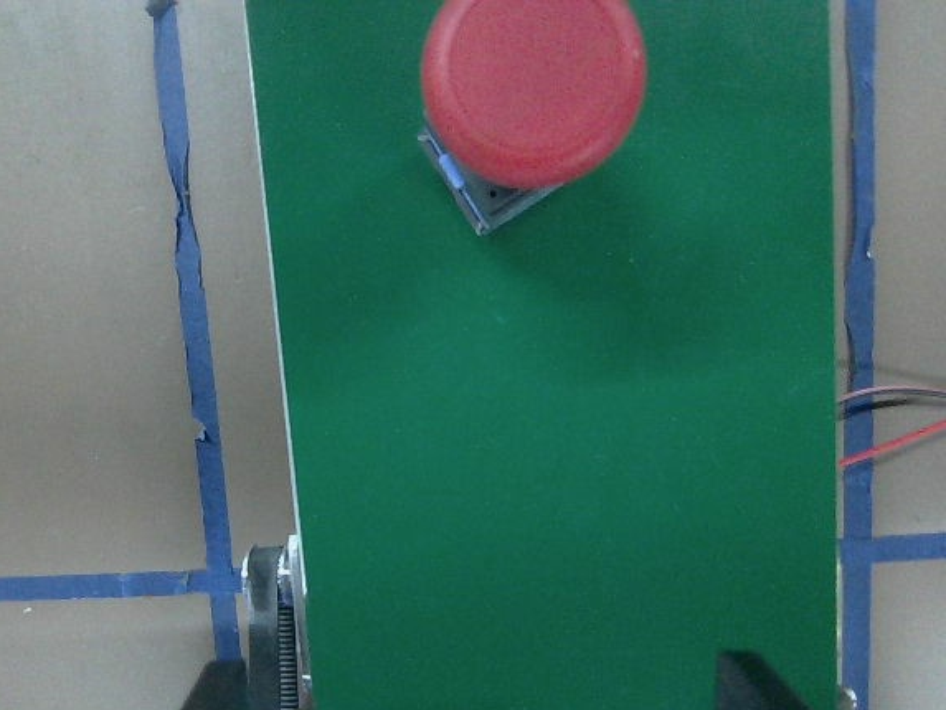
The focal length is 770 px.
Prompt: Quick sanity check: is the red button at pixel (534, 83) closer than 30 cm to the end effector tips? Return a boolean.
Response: true

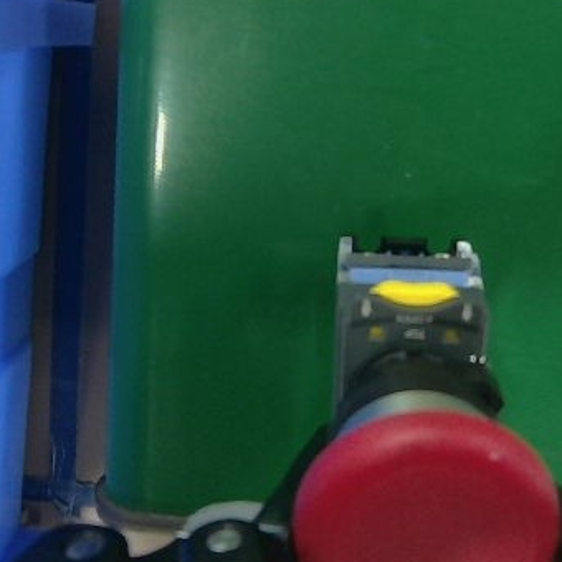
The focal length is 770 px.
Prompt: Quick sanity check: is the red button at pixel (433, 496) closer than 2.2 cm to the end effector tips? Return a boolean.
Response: false

